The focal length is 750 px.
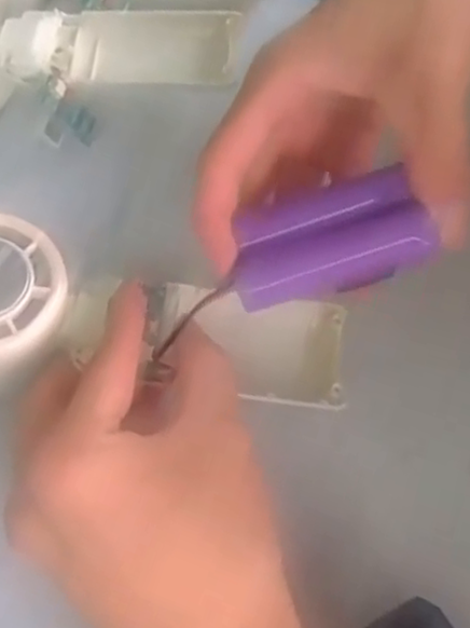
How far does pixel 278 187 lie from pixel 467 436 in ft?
0.41

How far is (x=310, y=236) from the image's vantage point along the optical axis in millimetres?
253

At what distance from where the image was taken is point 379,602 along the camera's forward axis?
282 millimetres

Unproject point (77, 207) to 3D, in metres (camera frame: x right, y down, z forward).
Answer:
(-0.073, -0.049, 0.341)

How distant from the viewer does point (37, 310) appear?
10.34 inches

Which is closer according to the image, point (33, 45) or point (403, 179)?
point (403, 179)

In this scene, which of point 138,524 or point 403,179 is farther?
point 403,179

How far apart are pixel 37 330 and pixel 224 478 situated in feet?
0.27

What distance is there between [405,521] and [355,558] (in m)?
0.03

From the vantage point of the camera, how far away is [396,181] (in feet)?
0.81

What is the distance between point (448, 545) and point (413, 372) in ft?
0.21

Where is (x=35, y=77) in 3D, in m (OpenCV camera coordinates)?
(-0.087, -0.103, 0.315)

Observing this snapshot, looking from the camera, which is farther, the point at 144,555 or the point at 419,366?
the point at 419,366

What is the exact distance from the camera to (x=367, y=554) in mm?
290

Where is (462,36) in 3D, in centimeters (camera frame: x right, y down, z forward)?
(7.6, -9.2, 24.5)

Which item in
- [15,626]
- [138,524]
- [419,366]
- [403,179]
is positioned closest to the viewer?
[138,524]

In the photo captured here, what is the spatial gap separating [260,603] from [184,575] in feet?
0.07

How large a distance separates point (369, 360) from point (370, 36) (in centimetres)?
13.1

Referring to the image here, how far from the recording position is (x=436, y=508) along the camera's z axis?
0.30 m

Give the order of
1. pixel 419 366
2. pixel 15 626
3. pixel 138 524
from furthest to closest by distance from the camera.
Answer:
pixel 419 366
pixel 15 626
pixel 138 524

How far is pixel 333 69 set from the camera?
240mm

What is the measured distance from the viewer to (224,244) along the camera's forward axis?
25.6 cm

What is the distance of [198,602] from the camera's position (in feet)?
0.73
